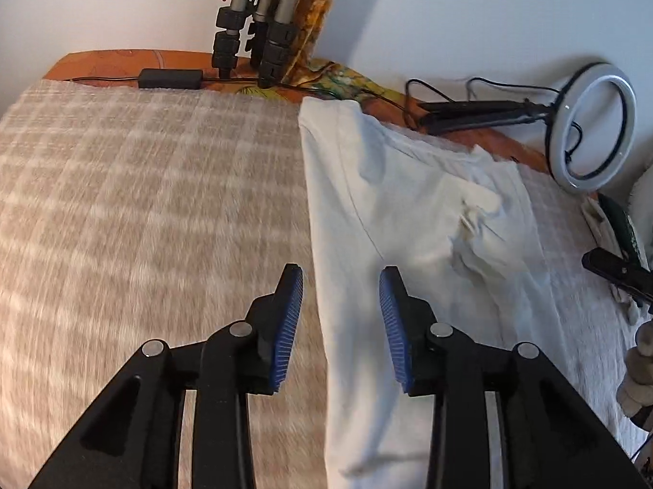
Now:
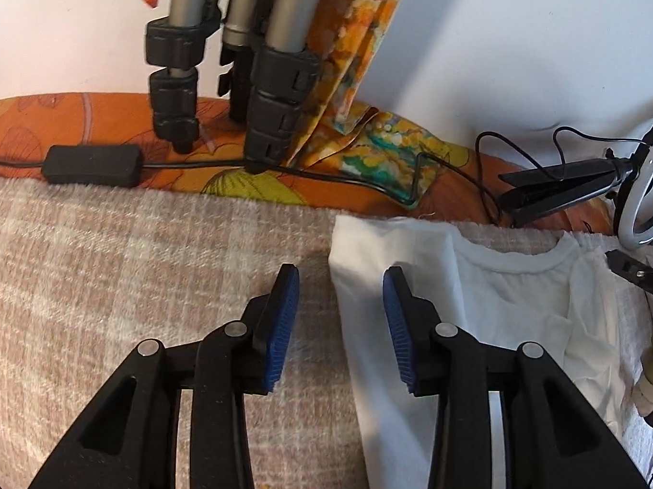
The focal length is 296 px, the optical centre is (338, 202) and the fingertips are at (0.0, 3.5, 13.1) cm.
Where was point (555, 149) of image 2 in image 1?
[469, 93]
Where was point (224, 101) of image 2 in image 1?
[246, 57]
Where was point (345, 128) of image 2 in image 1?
[313, 66]
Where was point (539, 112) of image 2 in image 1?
[452, 67]
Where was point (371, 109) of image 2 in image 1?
[330, 62]
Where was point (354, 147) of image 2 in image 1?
[319, 80]
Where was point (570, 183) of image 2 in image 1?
[475, 110]
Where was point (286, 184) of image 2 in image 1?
[280, 92]
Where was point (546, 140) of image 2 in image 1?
[461, 87]
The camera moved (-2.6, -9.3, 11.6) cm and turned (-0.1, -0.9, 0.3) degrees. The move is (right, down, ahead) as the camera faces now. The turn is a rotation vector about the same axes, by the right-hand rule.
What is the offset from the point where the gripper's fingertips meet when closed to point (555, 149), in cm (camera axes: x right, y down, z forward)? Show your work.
Match in image 1: (469, 93)
Lens distortion: too large to triangulate
Depth ≈ 24.3 cm
Right of the camera ≈ 22.4 cm
Down from the camera ≈ -5.5 cm
Offset = (right, down, depth) - fingertips = (22.4, -5.5, 24.3) - (0.0, 3.5, 13.1) = (22.4, -9.0, 11.2) cm
Between the fingers? no
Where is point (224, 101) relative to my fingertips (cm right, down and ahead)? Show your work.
Match in image 1: (246, 57)
Lens distortion: too large to triangulate
Depth ≈ 15.6 cm
Right of the camera ≈ -6.6 cm
Down from the camera ≈ -5.9 cm
Offset = (right, down, depth) - fingertips = (-6.6, -5.9, 15.6) - (0.0, 3.5, 13.1) = (-6.6, -9.4, 2.5) cm
Between the fingers? no
